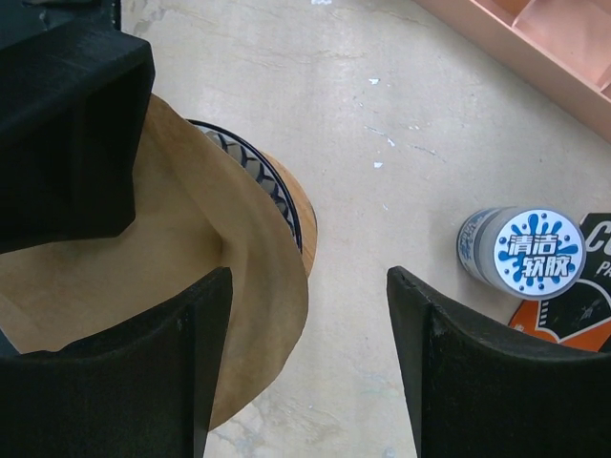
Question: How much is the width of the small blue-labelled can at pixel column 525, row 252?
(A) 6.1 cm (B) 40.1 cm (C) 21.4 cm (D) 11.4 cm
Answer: (A) 6.1 cm

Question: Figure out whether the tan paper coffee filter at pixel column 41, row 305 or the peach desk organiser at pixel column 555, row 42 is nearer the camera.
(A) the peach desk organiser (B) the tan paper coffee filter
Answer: (B) the tan paper coffee filter

